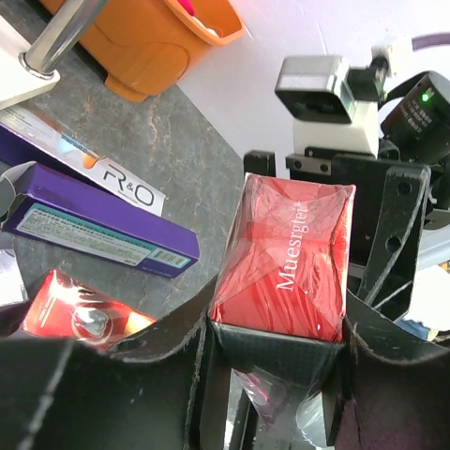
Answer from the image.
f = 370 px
Distance from the claw tips to the purple carton at [42, 205] is estimated at 10.2 in.
To line up with the metal leg at [75, 14], the gripper must shift left.
The approach depth from the fingertips to the metal leg at [75, 14] is about 10.4 in.
